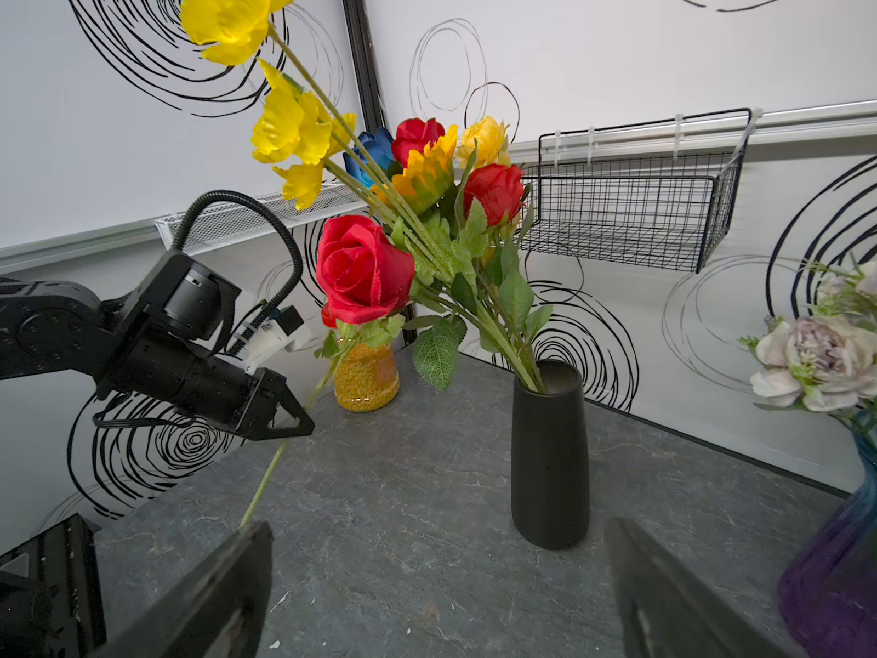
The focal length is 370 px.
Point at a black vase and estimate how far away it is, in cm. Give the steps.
Position in the image: (550, 444)
Opposite edges: (550, 360), (550, 549)
Size in the image = 549 − 360 = 189 px
Actual size ≈ 21.4 cm
Depth = focal length × actual size ÷ size in the image = 370 × 21.4 ÷ 189 = 41.9 cm
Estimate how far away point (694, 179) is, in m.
0.470
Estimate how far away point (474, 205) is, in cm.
27.8
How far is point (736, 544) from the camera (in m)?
0.435
